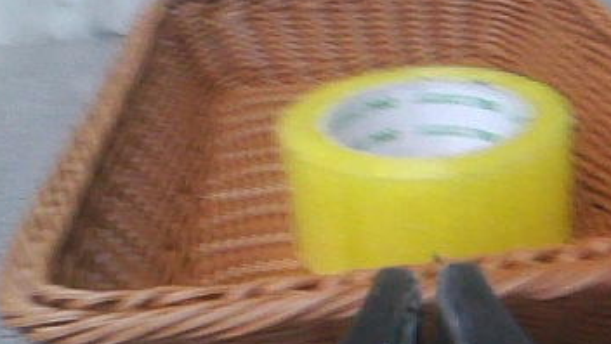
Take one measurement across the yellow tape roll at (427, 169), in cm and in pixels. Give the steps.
Real span ≈ 10.4 cm
Edge pixels: (288, 182), (572, 145)
Span in pixels = sqrt((572 - 288)^2 + (182 - 145)^2) = 286 px
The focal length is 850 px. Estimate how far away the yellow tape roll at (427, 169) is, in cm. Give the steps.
Distance = focal length * real span / span in pixels = 850 * 10.4 / 286 = 30.9 cm
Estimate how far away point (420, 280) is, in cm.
10.5
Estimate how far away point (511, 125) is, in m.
0.343
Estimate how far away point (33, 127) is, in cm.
51.1
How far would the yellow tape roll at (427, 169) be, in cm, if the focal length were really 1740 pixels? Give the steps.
Distance = focal length * real span / span in pixels = 1740 * 10.4 / 286 = 63.3 cm
